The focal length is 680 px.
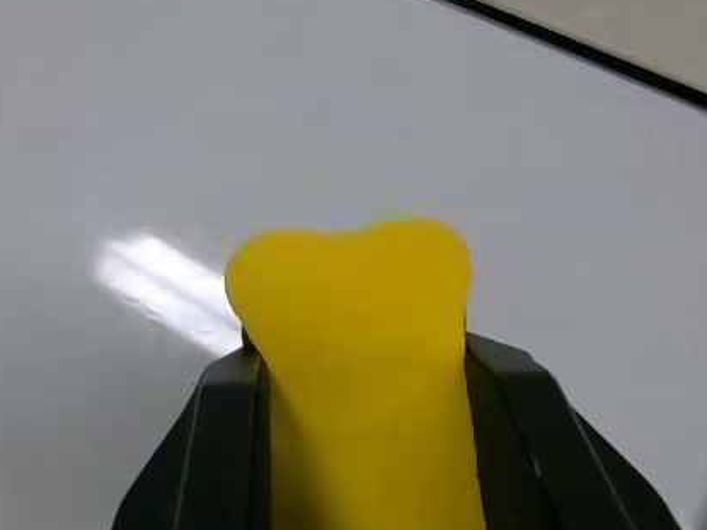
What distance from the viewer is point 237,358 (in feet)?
0.295

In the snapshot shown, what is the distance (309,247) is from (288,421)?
0.026 meters

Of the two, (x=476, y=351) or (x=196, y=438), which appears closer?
(x=196, y=438)

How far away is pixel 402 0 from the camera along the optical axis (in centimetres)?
19.5

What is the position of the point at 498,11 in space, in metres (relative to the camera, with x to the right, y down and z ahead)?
(0.040, -0.071, 0.194)

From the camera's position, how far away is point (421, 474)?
0.085m

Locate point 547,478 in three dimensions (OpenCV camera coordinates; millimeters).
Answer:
(19, 21, 67)

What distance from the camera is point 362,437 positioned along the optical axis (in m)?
0.087

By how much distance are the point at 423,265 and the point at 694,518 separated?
9.4cm

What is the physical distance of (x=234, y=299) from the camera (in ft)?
0.310

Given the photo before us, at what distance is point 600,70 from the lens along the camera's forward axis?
0.611 feet

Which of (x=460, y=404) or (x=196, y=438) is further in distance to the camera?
(x=460, y=404)

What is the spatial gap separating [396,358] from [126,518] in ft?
0.138

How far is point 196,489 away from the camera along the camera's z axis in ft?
0.208

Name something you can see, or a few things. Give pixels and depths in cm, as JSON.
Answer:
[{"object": "eraser", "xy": [372, 442], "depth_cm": 8.7}]

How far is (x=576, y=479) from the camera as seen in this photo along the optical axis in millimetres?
67
